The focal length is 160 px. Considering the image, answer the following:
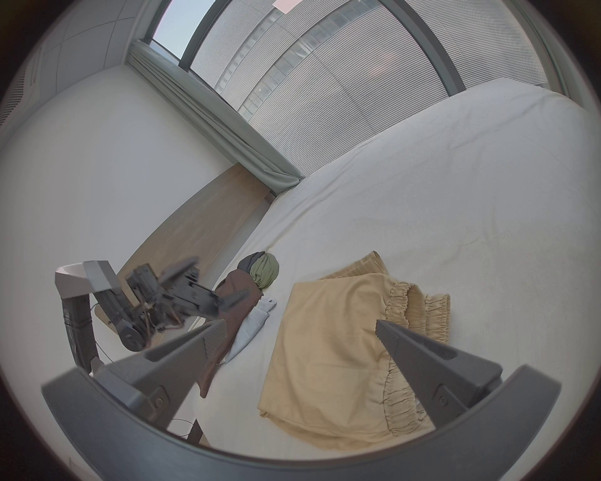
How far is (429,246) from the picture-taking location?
0.684ft

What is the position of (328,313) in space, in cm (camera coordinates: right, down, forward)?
(4.5, 11.2, 24.0)

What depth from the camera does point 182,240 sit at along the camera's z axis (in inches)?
33.08

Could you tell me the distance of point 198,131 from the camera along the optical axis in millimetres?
1117

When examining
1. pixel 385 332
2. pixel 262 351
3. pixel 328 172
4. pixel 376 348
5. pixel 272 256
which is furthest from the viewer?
pixel 328 172

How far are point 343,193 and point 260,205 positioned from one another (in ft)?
2.988

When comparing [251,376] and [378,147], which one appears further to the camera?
[378,147]

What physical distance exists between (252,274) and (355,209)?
38.6 centimetres

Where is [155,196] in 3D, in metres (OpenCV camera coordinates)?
(-0.922, -0.290, 0.806)

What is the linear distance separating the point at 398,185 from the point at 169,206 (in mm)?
1195

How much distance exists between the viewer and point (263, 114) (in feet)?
3.412

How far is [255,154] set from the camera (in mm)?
1166

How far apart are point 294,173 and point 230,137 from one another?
0.593 metres

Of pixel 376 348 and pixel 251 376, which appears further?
pixel 251 376

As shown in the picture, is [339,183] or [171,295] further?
[339,183]

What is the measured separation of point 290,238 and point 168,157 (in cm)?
115.2

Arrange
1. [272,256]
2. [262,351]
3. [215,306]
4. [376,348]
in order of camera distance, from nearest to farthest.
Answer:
1. [376,348]
2. [215,306]
3. [262,351]
4. [272,256]

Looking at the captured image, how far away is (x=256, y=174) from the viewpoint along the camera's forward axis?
124.9cm

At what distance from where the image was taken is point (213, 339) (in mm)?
75

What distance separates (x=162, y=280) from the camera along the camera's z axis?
168 mm

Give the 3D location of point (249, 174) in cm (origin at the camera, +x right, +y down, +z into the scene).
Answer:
(-43.9, -58.1, 132.4)

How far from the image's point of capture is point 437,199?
0.814 feet

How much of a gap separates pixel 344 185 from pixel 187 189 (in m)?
1.036
